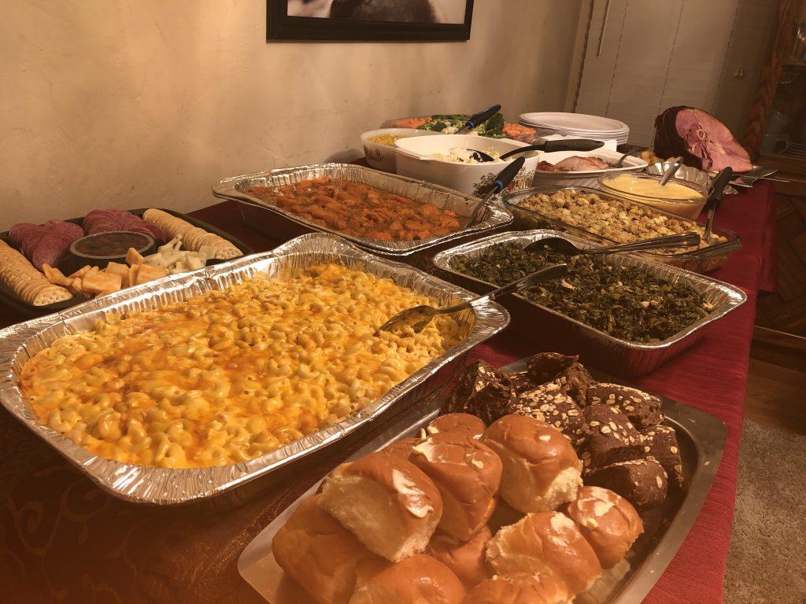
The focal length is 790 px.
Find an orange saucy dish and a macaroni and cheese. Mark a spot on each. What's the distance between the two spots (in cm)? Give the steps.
Orange saucy dish: at (362, 210), depth ≈ 108.3 cm
Macaroni and cheese: at (233, 367), depth ≈ 70.6 cm
Offset in the image plane ≈ 20.8 cm
Depth offset = 108.3 − 70.6 = 37.7 cm
Total distance = √(offset in the image plane² + depth offset²) = √(20.8² + 37.7²) = 43.1 cm
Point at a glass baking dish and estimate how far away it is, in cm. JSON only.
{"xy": [678, 260], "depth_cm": 98.3}
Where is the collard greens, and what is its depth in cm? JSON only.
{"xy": [595, 292], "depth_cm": 86.4}
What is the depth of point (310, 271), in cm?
90.7
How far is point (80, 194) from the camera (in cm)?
104.7
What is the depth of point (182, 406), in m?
0.642
